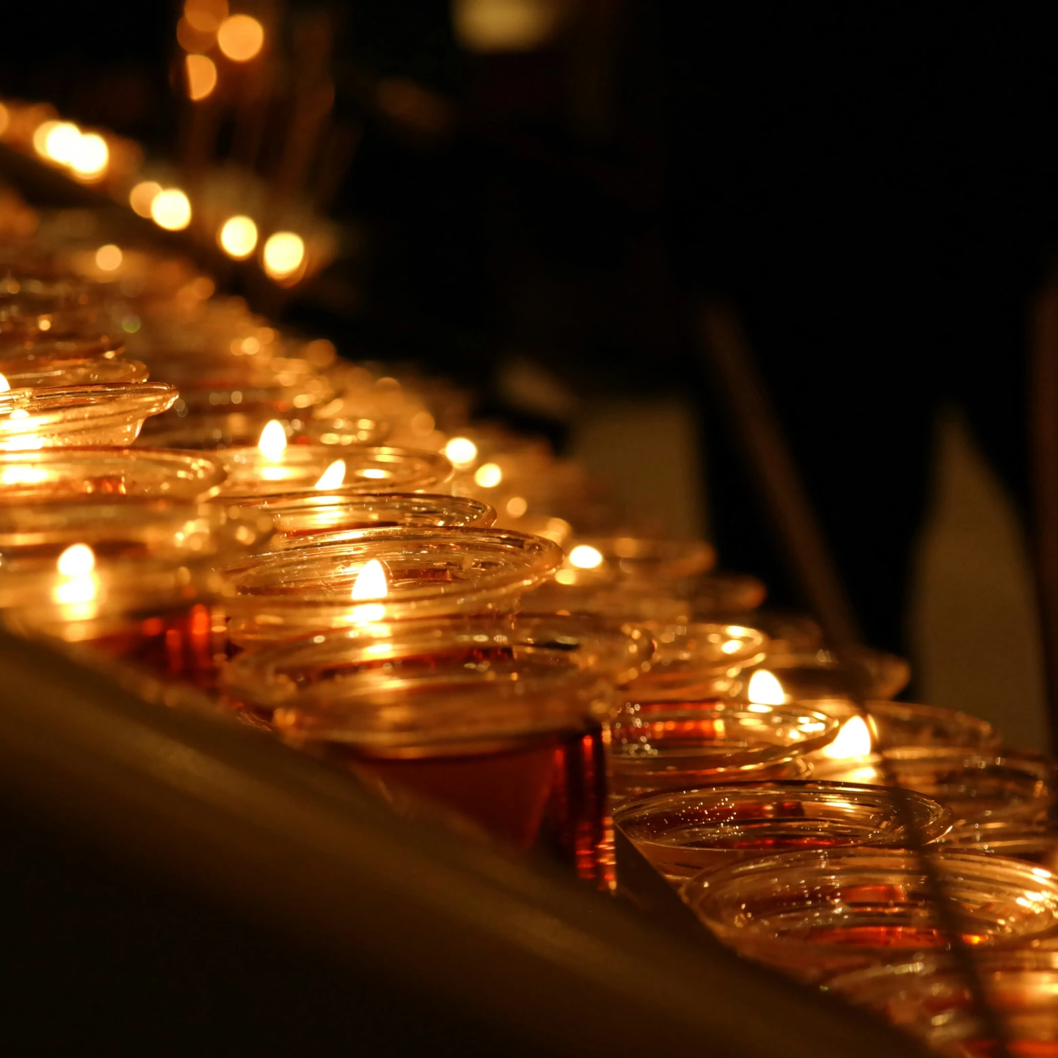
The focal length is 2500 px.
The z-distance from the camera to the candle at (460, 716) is 403 mm.
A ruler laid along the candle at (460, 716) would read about 63 mm.
